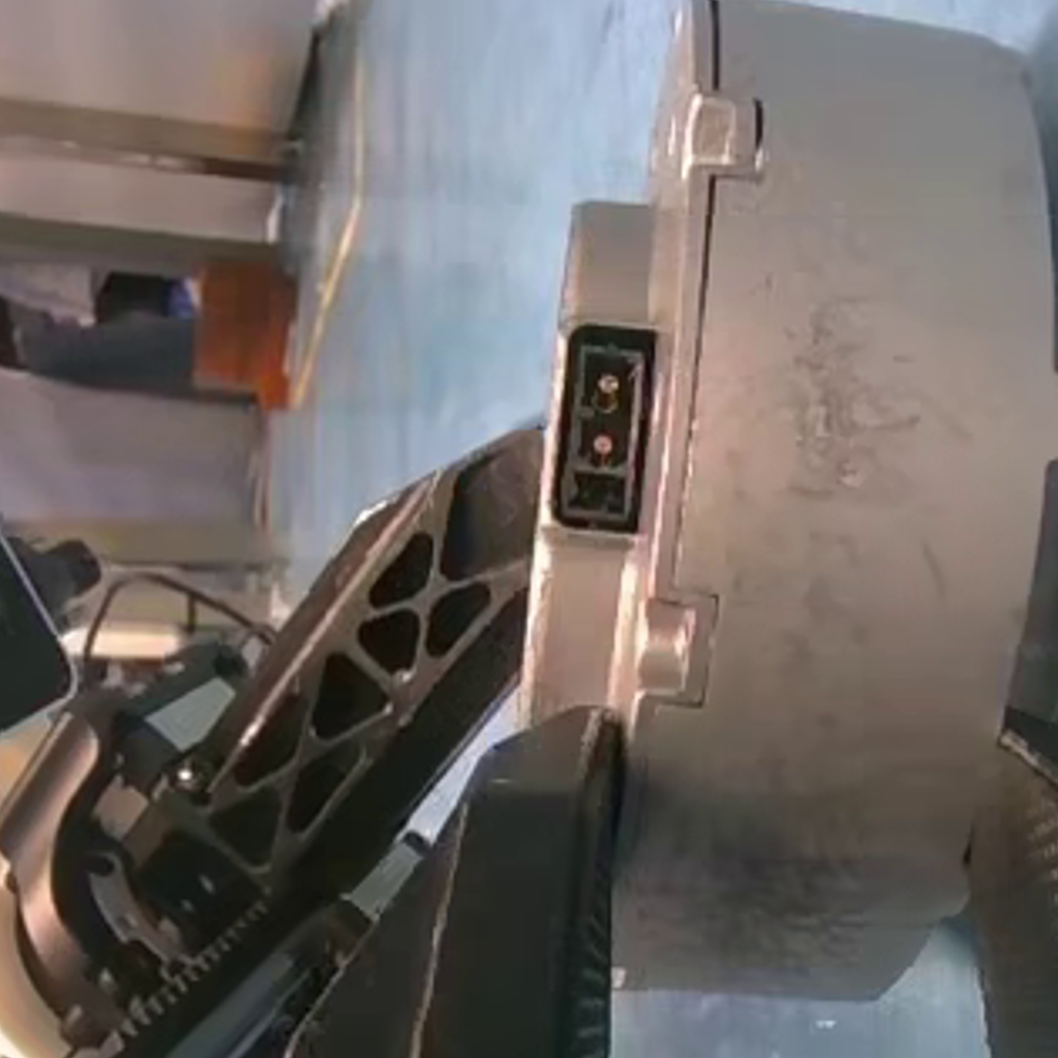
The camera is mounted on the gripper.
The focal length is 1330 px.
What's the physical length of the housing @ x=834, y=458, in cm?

about 7.9 centimetres

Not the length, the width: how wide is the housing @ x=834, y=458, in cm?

about 3.7 centimetres

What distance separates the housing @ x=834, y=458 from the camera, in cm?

about 8.9 centimetres

